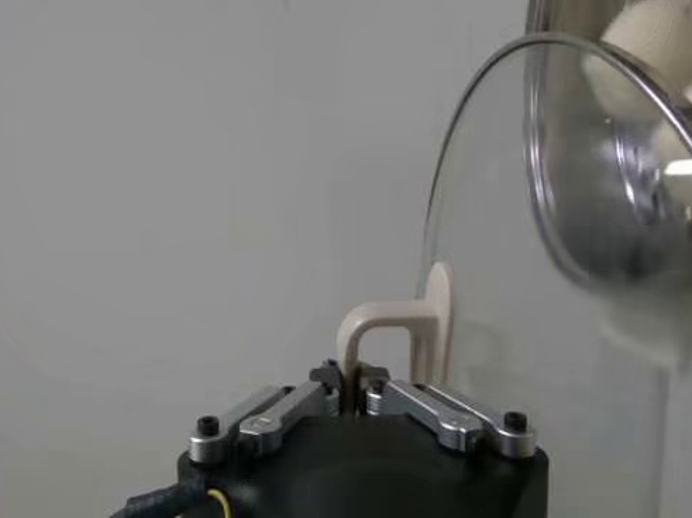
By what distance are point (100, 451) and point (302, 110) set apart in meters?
0.551

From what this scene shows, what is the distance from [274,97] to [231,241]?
7.36 inches

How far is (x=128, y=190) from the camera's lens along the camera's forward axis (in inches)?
23.66

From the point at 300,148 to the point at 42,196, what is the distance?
36.7 centimetres

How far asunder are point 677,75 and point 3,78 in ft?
2.458

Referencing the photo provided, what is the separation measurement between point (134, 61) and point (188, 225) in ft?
0.729

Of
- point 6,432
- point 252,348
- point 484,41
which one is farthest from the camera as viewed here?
point 6,432

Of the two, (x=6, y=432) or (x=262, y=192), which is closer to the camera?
(x=262, y=192)

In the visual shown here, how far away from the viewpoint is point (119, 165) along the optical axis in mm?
599

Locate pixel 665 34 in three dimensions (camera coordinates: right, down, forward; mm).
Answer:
(192, -135, 288)

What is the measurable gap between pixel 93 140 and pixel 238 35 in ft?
0.779

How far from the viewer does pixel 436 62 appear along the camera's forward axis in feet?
1.805

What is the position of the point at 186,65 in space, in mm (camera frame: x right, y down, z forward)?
(-202, -245, 576)

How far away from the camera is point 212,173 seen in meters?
0.587

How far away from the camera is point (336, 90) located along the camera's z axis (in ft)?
1.842

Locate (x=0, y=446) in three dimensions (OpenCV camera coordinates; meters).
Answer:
(-0.517, 0.281, 0.657)

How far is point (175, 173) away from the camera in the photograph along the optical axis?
592 millimetres

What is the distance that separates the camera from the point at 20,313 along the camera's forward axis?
2.076ft

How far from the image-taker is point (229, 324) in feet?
1.977

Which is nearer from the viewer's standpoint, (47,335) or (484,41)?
(484,41)

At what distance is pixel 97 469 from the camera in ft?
2.111

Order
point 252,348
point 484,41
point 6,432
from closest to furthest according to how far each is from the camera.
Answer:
point 484,41 < point 252,348 < point 6,432

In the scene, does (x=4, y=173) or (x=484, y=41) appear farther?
(x=4, y=173)
